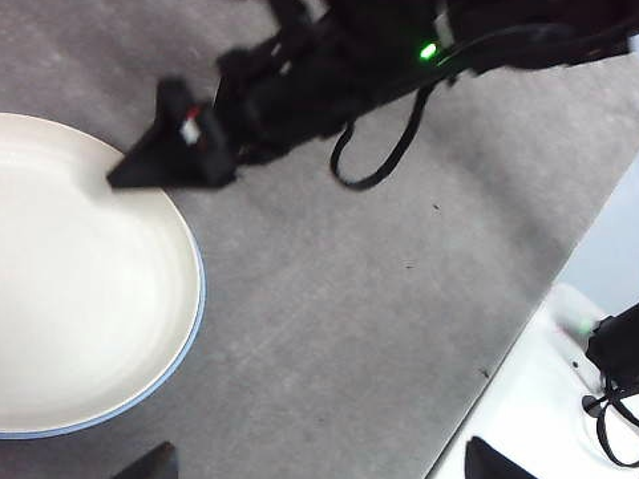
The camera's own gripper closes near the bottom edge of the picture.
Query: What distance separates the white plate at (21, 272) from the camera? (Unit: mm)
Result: ~348mm.
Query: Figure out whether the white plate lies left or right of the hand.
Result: Left.
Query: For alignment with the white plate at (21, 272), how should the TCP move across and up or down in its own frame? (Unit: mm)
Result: Left 174mm; down 29mm.
